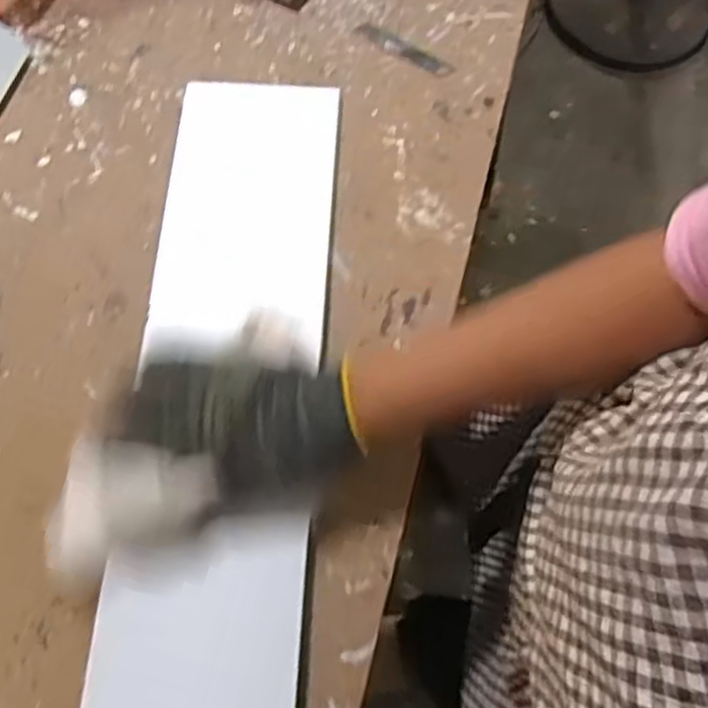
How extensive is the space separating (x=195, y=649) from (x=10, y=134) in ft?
1.465

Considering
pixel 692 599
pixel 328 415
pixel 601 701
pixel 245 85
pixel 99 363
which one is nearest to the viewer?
pixel 692 599

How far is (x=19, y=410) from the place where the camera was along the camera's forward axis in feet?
1.814

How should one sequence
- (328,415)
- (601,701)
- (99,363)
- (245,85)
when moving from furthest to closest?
(245,85) > (99,363) > (328,415) > (601,701)

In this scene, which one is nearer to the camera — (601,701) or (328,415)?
(601,701)

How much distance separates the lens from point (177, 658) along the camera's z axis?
514 mm

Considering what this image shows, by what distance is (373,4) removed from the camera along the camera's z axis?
655 mm

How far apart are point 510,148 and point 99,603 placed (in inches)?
50.04

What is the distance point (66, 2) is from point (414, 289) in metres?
0.432

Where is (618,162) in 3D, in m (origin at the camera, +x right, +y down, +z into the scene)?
(0.542, -0.404, 1.534)

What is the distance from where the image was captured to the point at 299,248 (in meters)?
0.580

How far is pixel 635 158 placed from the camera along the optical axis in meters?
1.538

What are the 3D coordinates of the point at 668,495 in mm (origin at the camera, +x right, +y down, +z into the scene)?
(97, 42, 246)

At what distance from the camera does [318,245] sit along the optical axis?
1.905ft

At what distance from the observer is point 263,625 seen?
0.525 meters

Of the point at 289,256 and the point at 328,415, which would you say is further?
the point at 289,256

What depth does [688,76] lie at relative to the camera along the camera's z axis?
1.576 meters

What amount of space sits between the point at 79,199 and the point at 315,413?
288 millimetres

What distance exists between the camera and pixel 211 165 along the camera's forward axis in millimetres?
604

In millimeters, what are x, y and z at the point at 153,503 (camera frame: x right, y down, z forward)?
(-132, 94, 479)

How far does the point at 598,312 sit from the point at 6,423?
16.92 inches

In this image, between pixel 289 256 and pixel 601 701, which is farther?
pixel 289 256

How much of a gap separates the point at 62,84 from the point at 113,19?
0.086 m
